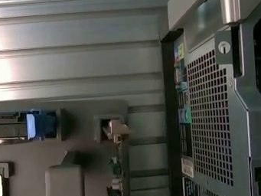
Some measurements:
depth from camera for the spot at pixel (221, 62)
No need to be exact. Reply in plain English.
About 23 centimetres from the camera.
Estimate the camera's range to the gpu located at (114, 170). No need to be exact. Reply in plain English.
The gpu located at (114, 170) sits about 29 centimetres away.
Compute the depth of the spot at pixel (78, 119) in camera coordinates. No need to be exact. Reply in plain English.
It's 36 centimetres away.
Next: the spot at pixel (37, 180) or the spot at pixel (223, 70), which is closer to the camera? Reply in plain English.
The spot at pixel (223, 70), by the look of it.
Which has the lower depth value, the spot at pixel (226, 172) or the spot at pixel (184, 187)? Reply in plain English.
That's the spot at pixel (226, 172).
How much distance lies between the spot at pixel (223, 70) and the gpu located at (114, 170), point to point? No need to be exact. Reply in plain English.
14 centimetres
